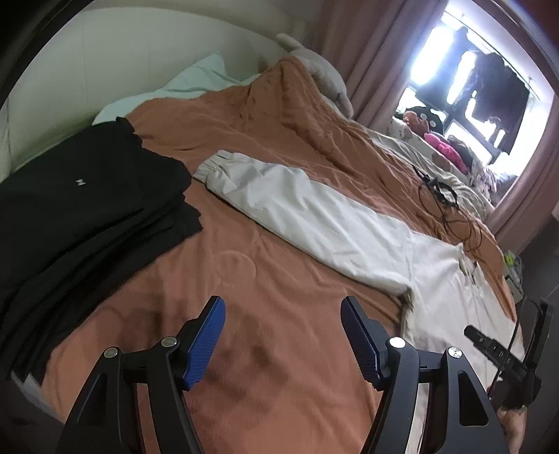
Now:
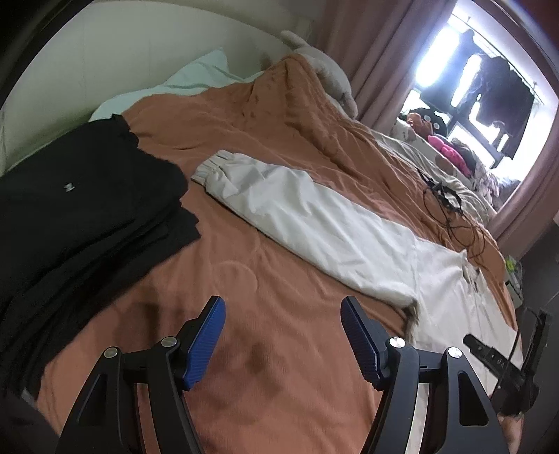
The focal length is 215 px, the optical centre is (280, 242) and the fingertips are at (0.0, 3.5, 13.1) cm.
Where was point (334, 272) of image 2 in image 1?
[329, 261]
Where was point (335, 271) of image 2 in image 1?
[330, 260]
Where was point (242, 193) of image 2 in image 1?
[241, 190]
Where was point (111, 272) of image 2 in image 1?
[118, 260]
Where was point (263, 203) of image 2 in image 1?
[261, 199]
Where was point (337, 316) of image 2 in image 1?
[333, 303]
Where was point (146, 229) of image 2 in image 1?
[151, 220]
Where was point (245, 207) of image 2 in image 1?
[244, 202]
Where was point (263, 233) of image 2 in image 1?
[261, 225]
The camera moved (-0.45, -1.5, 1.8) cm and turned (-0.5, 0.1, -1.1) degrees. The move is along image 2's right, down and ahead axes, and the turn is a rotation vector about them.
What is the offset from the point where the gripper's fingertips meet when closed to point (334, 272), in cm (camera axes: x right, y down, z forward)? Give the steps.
Match in image 1: (329, 261)
Lens distortion: too large to triangulate
Depth: about 29.2 cm
Right of the camera: about 7.7 cm
Down from the camera: about 4.3 cm
Offset = (right, down, depth) - fingertips = (7.7, 4.3, 29.2) - (0.0, 3.5, 13.1) = (7.7, 0.8, 16.1) cm
Between the fingers? no
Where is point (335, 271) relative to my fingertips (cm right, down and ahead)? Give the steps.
Match in image 1: (330, 260)
Lens distortion: small
Corrected for the turn = (330, 260) rotated by (0.5, -0.1, 1.1) degrees = (329, 259)
Shift in y = 259 - 271 = -12 px
Pixels from centre = 259 - 242 = 17 px
Depth = (focal length * move down - pixels from centre * move ahead) / shift = (215 * (-1.5) - 17 * 1.8) / (-12) = (-322.5 - 30.6) / (-12) = -353.1 / (-12) = 29.4 cm
Right of the camera: about 7.8 cm
Down from the camera: about 4.1 cm
Offset = (right, down, depth) - fingertips = (7.8, 4.1, 29.4) - (0.0, 3.5, 13.1) = (7.8, 0.6, 16.3) cm
Between the fingers? no
